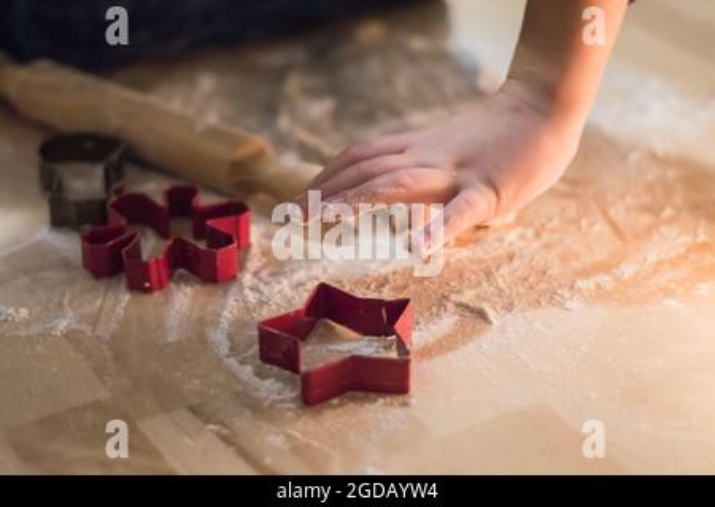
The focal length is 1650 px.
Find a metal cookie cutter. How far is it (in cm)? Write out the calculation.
Location: (178, 250)
Edges: (83, 247), (248, 231)
Span in the image = sqrt((248 - 83)^2 + (247 - 231)^2) = 166 px
Physical span ≈ 7.3 cm
Depth = focal length * physical span / span in the image = 1650 * 7.3 / 166 = 72.6 cm
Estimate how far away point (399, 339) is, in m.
0.663
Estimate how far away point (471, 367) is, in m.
0.664
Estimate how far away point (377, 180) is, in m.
0.698
